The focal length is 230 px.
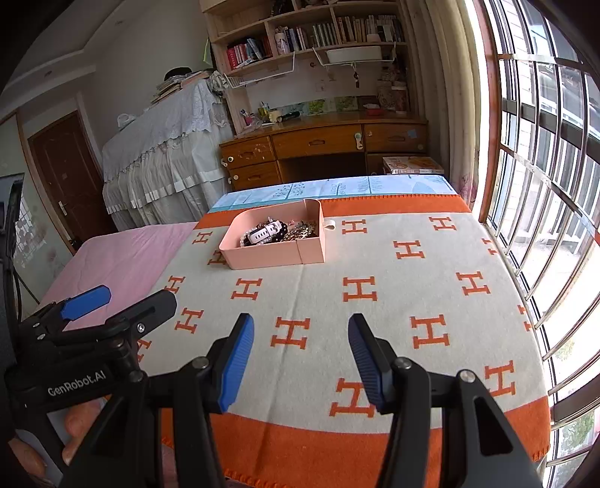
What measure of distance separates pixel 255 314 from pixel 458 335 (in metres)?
0.271

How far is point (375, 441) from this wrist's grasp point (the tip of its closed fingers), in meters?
0.158

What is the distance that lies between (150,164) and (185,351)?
161.8cm

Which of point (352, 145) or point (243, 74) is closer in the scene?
point (352, 145)

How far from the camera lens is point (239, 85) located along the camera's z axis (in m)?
1.121

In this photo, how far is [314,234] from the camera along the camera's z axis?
38.2cm

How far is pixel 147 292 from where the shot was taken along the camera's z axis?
61.1 cm

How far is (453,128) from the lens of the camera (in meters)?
0.587

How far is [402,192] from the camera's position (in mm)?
479

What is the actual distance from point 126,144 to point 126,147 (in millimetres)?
32

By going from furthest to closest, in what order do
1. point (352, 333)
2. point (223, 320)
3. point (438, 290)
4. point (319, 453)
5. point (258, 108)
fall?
point (258, 108), point (223, 320), point (438, 290), point (319, 453), point (352, 333)

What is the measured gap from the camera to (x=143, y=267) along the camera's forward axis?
721 mm

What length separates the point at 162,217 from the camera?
59.33 inches

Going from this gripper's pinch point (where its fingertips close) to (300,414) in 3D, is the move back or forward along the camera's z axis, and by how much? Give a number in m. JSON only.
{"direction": "forward", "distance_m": 0.069}

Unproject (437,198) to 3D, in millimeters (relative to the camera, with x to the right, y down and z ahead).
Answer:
(305, -136, 435)

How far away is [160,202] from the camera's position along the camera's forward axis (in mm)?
1438

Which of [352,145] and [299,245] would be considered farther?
[352,145]

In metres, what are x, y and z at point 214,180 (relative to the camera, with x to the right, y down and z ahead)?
(-0.558, -0.506, 1.350)

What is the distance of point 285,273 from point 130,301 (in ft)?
1.945

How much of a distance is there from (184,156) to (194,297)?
1.227 m

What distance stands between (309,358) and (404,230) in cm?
27.3

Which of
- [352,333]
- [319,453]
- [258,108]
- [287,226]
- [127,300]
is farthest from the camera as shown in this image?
[258,108]

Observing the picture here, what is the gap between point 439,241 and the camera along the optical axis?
33.8 cm

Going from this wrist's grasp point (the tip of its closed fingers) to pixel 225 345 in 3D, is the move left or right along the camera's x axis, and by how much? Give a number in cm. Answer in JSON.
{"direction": "left", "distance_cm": 3.2}

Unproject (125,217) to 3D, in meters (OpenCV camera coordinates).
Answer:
(-1.683, -0.395, 1.707)

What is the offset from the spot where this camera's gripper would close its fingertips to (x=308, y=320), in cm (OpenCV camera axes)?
(0.9, 4.3, 15.9)

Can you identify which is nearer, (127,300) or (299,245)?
(299,245)
